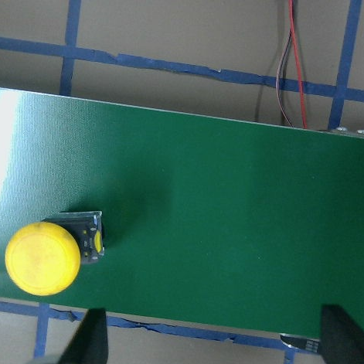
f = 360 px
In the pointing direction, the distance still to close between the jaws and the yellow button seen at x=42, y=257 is 1.7 inches.
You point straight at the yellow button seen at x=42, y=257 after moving 3.7 inches left and 0.6 inches up.
